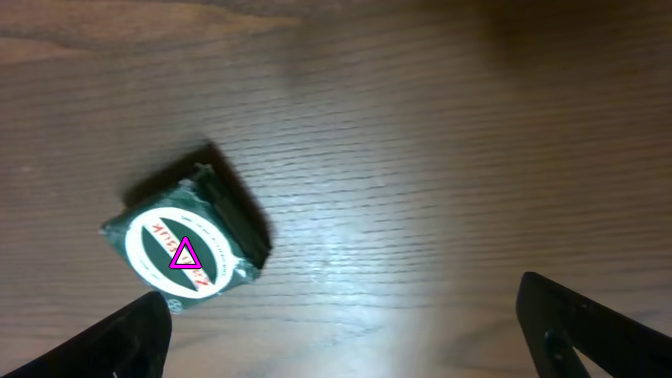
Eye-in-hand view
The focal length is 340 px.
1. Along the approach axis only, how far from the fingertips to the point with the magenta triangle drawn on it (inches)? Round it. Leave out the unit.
3
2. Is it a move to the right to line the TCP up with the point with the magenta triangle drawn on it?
no
